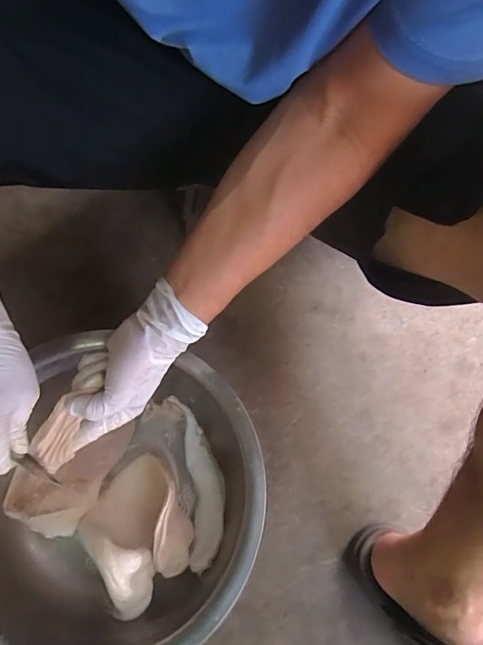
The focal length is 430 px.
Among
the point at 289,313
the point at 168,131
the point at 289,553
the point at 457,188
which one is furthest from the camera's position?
the point at 289,313

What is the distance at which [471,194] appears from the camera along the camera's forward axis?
26.0cm

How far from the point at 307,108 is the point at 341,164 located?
0.048 metres

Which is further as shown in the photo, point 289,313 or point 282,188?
point 289,313

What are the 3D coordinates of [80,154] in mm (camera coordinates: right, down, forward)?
(-165, -172, 438)

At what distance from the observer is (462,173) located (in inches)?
10.40

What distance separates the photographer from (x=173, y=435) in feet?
1.758

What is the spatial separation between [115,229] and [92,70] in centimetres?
25.8

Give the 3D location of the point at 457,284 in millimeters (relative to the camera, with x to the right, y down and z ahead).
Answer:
(152, -26, 301)

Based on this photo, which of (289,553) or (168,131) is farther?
(289,553)

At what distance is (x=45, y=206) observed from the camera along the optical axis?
672 mm

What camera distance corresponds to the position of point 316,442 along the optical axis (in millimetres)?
555

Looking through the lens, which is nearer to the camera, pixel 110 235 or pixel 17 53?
pixel 17 53

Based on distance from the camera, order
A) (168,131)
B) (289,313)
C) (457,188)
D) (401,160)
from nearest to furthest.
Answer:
1. (457,188)
2. (401,160)
3. (168,131)
4. (289,313)

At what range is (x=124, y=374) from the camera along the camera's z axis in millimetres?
376

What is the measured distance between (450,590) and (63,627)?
379 mm

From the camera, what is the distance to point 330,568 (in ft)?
1.672

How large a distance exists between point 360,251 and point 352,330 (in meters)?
0.275

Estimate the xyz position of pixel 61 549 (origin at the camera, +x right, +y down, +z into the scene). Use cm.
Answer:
(-20.9, 26.4, 49.7)

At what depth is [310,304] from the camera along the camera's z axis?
0.615 meters

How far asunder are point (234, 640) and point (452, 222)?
50.3 cm

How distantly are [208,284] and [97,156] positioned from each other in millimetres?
203

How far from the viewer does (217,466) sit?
0.506 meters
